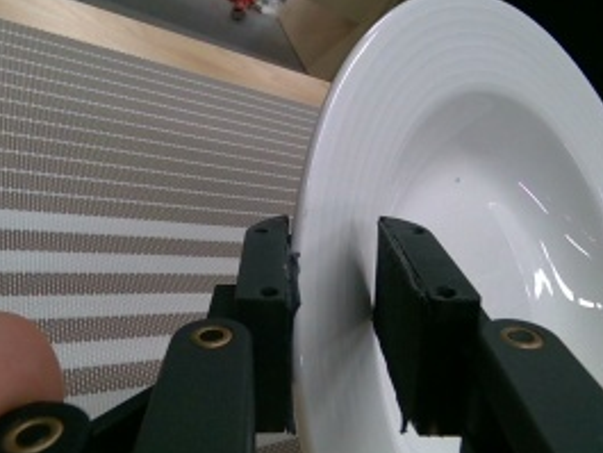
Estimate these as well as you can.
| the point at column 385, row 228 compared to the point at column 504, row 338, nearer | the point at column 504, row 338 |
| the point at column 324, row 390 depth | 8 cm |
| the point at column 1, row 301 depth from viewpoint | 19 cm |
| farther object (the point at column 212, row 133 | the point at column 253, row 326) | the point at column 212, row 133 |
